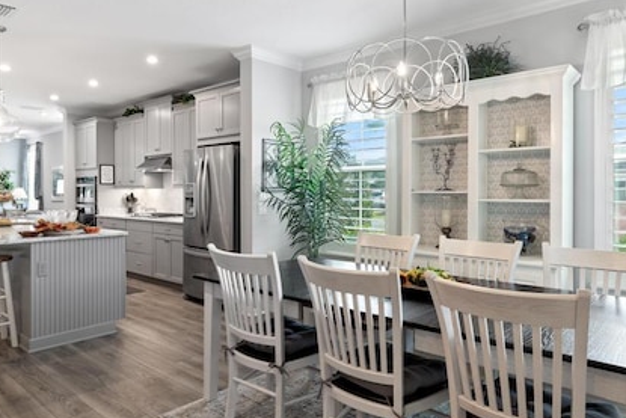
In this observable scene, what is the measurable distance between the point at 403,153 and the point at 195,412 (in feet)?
8.86

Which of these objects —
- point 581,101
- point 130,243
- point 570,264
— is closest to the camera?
point 570,264

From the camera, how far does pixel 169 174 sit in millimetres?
7466

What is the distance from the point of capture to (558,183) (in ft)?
11.5

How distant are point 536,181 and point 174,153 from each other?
452 cm

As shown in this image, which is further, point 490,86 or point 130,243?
point 130,243

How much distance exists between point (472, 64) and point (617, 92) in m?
1.02

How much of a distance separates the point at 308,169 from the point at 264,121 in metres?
0.68

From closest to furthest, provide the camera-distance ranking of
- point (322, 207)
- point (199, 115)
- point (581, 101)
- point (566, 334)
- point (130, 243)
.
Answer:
point (566, 334) < point (581, 101) < point (322, 207) < point (199, 115) < point (130, 243)

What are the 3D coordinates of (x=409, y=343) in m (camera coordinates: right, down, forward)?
(0.50, 0.71, 2.63)

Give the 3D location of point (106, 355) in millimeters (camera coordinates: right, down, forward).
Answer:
(-1587, 1120, 3716)

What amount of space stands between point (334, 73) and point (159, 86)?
2.74m

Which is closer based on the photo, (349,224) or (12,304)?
(12,304)

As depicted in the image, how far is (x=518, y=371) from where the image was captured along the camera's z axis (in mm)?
1539

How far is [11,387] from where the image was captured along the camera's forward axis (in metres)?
3.08

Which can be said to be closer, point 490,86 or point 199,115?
point 490,86

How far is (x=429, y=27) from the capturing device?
4349 millimetres

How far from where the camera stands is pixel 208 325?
2.88m

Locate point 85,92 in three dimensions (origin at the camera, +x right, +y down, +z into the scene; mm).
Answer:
(-3197, -1628, 6756)

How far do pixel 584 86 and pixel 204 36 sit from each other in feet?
10.2

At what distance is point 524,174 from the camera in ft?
12.4

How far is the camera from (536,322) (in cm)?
145

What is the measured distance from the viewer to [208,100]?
18.2ft
